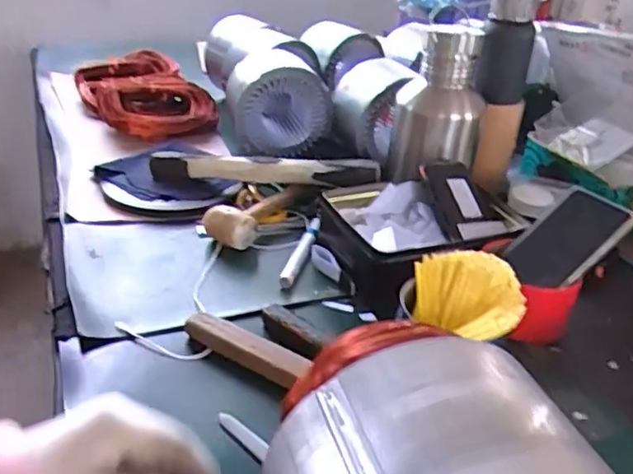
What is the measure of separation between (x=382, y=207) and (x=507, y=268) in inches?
8.92

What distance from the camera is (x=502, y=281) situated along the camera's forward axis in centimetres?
55.3

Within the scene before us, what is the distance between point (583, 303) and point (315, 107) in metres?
0.48

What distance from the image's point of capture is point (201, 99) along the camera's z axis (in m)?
1.06

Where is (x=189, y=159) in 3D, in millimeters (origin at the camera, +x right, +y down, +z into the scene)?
(-177, -108, 839)

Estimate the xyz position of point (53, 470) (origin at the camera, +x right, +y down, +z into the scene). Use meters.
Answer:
(-0.150, 0.133, 0.339)

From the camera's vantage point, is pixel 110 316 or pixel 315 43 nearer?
pixel 110 316

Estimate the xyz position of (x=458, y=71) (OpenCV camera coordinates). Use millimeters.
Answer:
(181, -212, 792)

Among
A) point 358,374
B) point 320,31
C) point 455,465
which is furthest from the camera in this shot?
point 320,31

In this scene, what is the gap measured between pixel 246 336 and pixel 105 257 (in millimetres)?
244

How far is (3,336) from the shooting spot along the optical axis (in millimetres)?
1728

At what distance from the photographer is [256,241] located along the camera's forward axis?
0.76m

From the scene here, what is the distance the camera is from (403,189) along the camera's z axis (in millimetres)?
767

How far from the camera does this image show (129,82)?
109.3 cm

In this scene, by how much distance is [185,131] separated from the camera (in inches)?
40.75

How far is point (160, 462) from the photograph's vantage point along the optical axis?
34.3 cm

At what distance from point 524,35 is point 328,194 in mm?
359

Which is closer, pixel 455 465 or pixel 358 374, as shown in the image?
pixel 455 465

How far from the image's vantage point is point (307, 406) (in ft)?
0.96

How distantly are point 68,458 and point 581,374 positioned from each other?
482 mm

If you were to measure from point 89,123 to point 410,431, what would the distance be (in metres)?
0.98

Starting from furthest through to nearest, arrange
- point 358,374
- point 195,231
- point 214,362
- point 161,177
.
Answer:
point 161,177 → point 195,231 → point 214,362 → point 358,374

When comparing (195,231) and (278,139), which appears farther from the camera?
(278,139)
